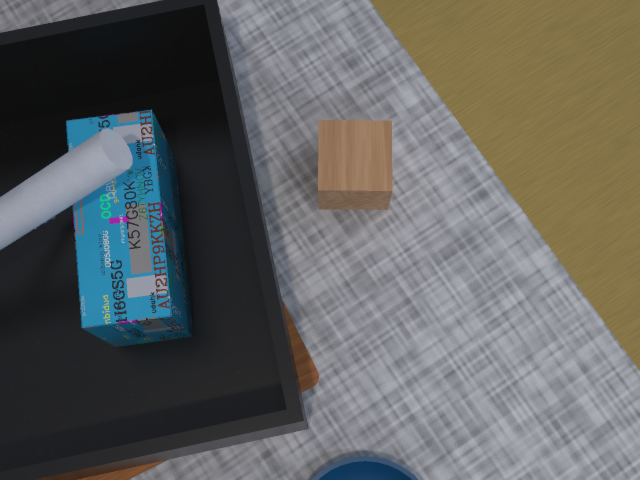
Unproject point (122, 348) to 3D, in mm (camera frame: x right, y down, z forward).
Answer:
(-132, 73, 657)

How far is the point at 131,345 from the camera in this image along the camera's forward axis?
0.66 m

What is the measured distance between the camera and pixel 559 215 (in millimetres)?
1396

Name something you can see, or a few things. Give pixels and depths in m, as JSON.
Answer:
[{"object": "box", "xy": [132, 239], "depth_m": 0.578}]

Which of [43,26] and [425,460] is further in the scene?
[425,460]

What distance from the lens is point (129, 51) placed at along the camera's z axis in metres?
0.62

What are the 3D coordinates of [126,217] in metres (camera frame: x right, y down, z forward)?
(-0.115, -0.013, 0.581)

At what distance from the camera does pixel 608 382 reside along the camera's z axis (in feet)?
2.14

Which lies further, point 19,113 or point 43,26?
point 19,113

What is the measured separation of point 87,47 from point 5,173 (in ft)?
0.43

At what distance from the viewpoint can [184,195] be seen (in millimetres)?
681

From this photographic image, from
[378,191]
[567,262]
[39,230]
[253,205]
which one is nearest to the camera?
[253,205]

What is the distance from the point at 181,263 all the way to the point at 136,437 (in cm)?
11.8

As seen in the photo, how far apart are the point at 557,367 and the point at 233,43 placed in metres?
0.32

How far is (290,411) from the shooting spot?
531 mm

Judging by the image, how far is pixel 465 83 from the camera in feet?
4.73

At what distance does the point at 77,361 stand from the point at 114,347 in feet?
0.09

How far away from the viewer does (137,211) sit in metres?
0.58
